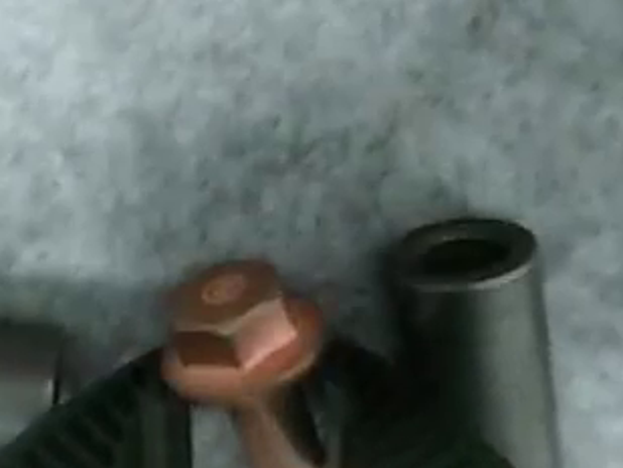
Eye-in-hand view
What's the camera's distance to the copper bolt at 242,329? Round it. Somewhere near 10 centimeters.
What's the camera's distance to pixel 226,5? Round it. Somewhere near 10 centimeters.
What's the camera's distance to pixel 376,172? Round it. Somewhere near 11 centimeters.
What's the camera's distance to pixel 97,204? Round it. Somewhere near 11 centimeters.
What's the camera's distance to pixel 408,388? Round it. Somewhere near 11 centimeters.
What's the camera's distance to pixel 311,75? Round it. Somewhere near 11 centimeters.
